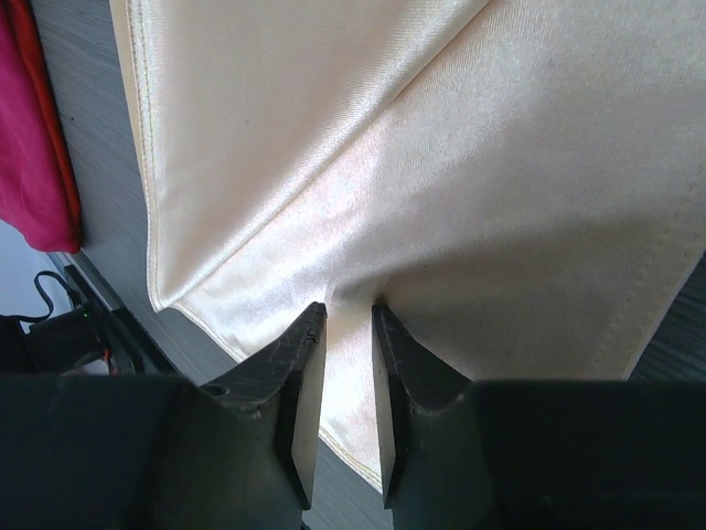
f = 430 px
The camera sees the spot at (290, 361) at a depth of 9.3 cm.
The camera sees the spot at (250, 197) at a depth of 18.3 cm.
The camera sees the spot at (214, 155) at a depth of 19.1 cm.
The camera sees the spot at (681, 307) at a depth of 8.9 cm.
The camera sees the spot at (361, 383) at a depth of 17.6 cm.
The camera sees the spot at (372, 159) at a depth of 13.4 cm.
